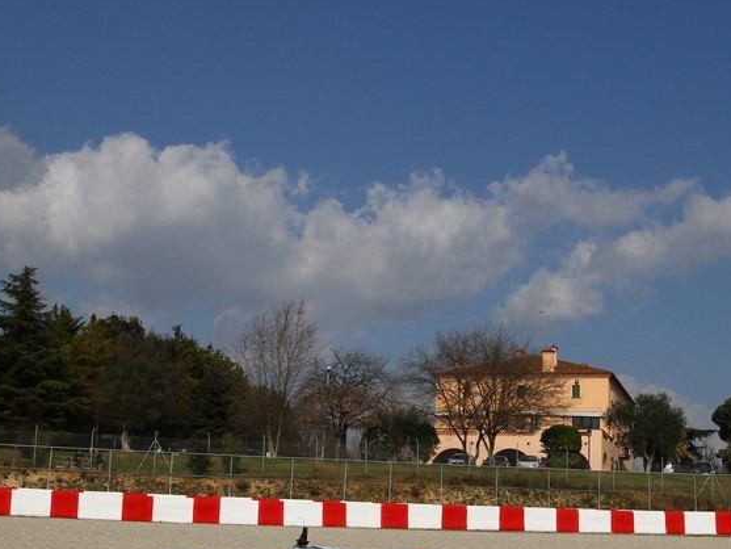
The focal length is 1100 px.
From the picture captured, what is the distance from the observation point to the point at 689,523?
2702 centimetres

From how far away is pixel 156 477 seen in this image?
33151mm

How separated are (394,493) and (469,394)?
108 feet

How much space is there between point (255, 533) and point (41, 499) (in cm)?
463

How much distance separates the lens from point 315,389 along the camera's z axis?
6655 centimetres

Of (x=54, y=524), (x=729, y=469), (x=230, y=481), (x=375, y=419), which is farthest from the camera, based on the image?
(x=375, y=419)

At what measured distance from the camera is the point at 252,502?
2472 centimetres

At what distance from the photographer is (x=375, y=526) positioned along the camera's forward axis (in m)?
24.5

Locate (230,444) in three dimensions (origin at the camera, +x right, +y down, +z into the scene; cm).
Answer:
(-473, 602, 3943)

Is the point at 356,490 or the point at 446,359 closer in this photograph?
the point at 356,490

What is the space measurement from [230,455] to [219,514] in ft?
34.2

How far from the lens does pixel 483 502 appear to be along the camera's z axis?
36.8 m

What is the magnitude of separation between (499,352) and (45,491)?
160 ft

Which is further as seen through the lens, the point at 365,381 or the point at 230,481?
the point at 365,381

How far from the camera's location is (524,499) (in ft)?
122

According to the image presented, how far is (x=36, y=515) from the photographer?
24.0 metres

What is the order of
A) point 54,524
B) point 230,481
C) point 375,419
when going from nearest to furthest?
point 54,524 < point 230,481 < point 375,419

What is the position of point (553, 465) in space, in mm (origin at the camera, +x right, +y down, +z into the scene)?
(9882, 10073, 57279)

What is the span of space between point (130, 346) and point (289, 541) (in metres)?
56.0

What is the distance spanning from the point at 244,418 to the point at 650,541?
42.3 metres

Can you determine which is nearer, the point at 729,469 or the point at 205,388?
the point at 729,469

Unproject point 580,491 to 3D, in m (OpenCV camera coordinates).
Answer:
(7.48, 7.56, 37.71)

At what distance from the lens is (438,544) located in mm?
22401
